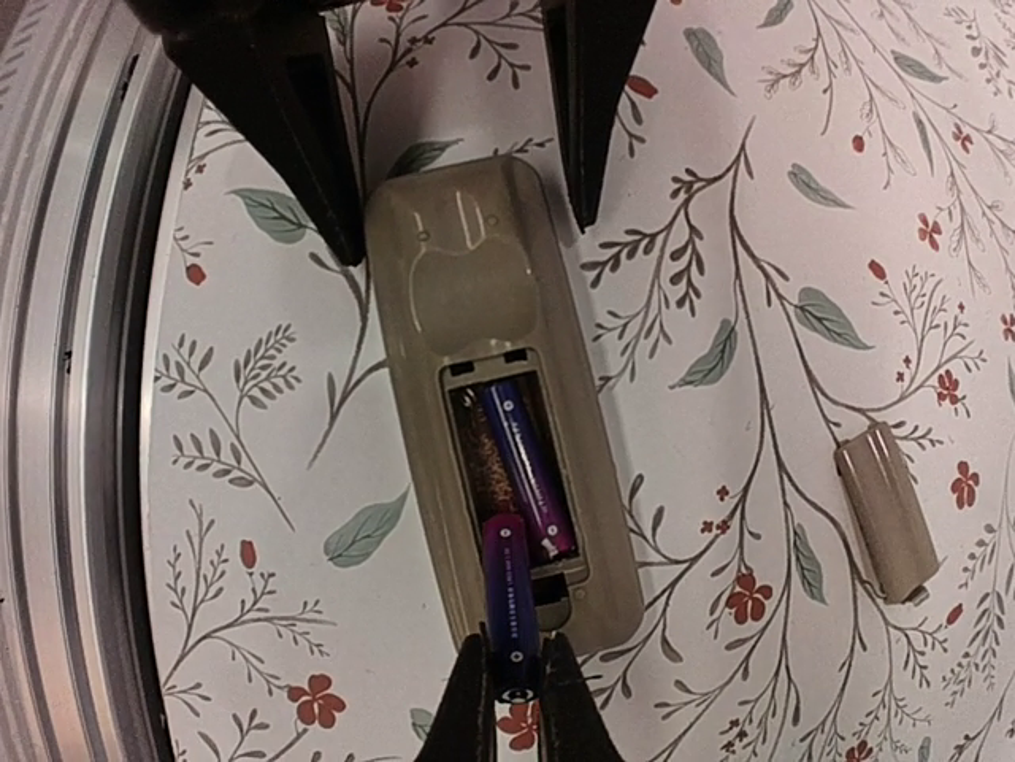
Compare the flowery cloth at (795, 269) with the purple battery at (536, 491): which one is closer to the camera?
purple battery

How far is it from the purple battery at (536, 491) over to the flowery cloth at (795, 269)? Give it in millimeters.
106

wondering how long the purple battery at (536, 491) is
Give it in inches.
1.7

